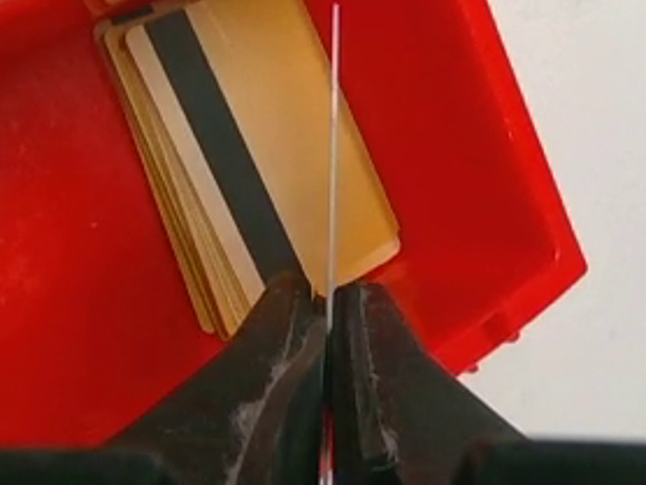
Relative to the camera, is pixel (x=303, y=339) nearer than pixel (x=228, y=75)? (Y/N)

Y

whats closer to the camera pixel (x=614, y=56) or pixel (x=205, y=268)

Pixel (x=205, y=268) is closer to the camera.

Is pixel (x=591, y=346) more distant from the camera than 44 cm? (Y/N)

N

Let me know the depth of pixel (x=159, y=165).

It's 24.6 cm away.

